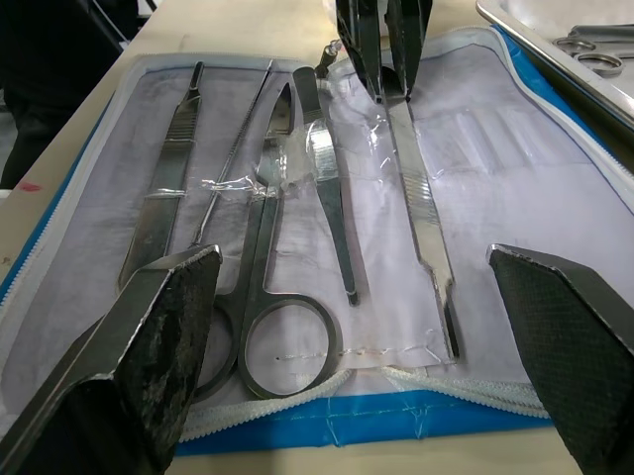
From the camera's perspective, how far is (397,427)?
80 millimetres

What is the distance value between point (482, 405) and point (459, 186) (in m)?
0.064

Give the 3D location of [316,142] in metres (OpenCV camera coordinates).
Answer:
(0.000, -0.032, 0.136)

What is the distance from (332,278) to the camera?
105 millimetres

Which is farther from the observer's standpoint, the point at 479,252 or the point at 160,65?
the point at 160,65

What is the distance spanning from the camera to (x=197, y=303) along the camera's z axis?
0.259ft

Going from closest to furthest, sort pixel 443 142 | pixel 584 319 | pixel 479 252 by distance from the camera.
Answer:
pixel 584 319 → pixel 479 252 → pixel 443 142

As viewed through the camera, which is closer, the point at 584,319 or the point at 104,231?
the point at 584,319

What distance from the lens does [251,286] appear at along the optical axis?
0.338ft

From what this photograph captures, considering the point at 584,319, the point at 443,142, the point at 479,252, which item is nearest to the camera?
the point at 584,319

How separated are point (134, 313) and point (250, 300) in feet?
0.134

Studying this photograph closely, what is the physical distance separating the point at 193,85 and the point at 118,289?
10.0cm

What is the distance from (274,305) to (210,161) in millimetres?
62

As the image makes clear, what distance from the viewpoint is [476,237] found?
0.108 meters

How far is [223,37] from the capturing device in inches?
9.21

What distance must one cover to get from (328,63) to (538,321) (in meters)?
0.135

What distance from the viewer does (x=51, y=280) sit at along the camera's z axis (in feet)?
0.327

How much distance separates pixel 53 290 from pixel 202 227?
4.1cm

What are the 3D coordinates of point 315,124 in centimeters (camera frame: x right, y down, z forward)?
(0.0, -4.0, 14.3)

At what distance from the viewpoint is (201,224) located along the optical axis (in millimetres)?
117

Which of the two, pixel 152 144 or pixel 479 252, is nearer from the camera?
pixel 479 252

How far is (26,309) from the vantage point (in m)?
0.092

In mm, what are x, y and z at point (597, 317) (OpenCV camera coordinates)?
(45, 14, 61)
